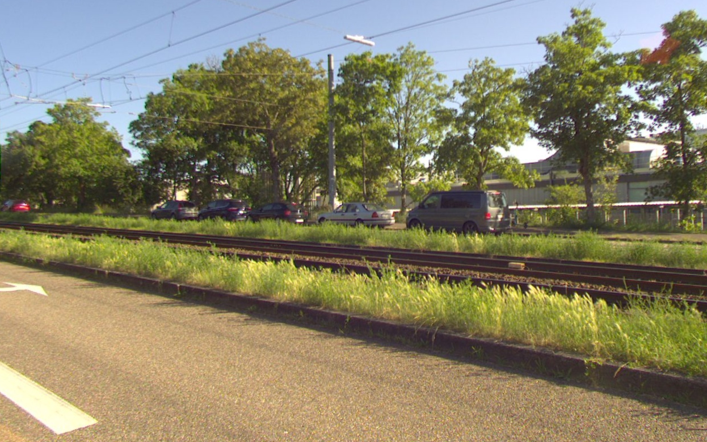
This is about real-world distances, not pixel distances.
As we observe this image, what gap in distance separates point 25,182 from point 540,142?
226 ft

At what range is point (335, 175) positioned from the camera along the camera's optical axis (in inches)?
1522

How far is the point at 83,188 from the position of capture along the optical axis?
6760 centimetres

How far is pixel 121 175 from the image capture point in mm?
64254

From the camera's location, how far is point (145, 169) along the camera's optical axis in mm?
64912

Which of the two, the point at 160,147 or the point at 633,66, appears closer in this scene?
the point at 633,66

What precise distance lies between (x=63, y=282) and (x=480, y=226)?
624 inches

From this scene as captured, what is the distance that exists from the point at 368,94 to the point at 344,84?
337 centimetres

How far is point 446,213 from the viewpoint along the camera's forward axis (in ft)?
78.4

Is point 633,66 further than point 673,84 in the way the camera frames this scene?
No

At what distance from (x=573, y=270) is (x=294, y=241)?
33.7 ft

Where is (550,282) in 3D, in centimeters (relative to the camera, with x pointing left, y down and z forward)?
(-335, 101, 948)

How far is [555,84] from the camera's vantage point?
2541cm

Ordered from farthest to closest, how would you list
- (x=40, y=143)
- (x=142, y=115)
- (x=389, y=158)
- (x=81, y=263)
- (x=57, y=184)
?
(x=57, y=184)
(x=40, y=143)
(x=142, y=115)
(x=389, y=158)
(x=81, y=263)

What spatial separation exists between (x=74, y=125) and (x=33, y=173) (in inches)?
557

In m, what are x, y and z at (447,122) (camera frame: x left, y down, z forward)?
(-6.04, -6.10, 35.32)

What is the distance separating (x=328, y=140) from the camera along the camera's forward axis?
42917 mm

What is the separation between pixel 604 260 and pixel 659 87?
15.7 meters

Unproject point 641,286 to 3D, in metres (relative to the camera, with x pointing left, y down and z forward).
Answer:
(-4.77, 1.06, 9.13)

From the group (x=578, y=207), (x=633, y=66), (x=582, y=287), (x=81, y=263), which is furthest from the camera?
(x=578, y=207)

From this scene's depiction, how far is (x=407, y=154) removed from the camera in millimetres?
38780

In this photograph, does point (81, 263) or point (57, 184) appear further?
point (57, 184)

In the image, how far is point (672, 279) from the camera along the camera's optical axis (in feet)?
33.5
